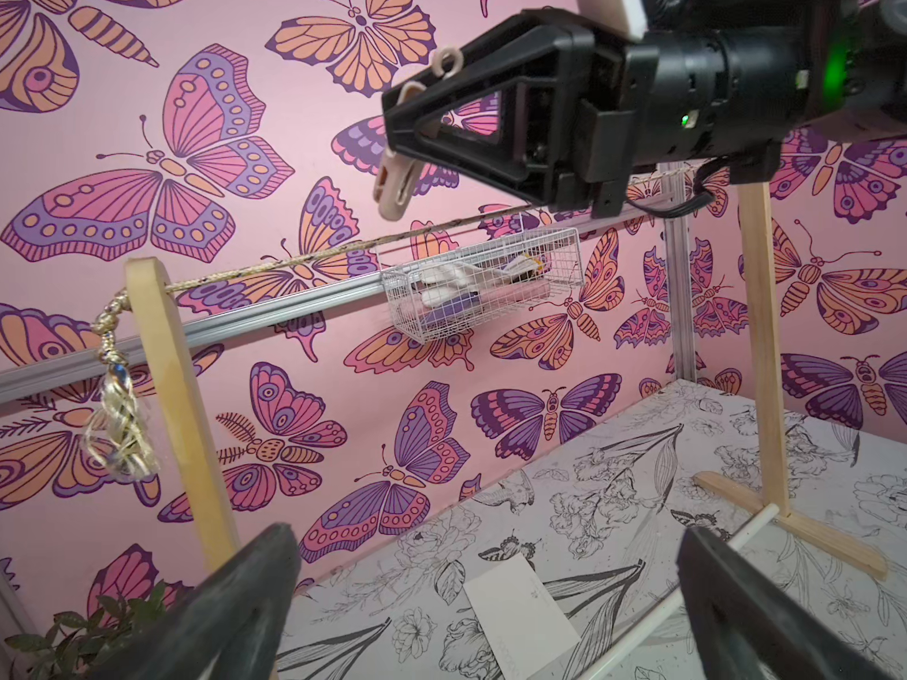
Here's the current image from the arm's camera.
forward distance from fingertips along the approach axis to the post located at (151, 306) (m): 0.11
gripper centering move for the post located at (151, 306) (m): left 0.16, then up 0.01
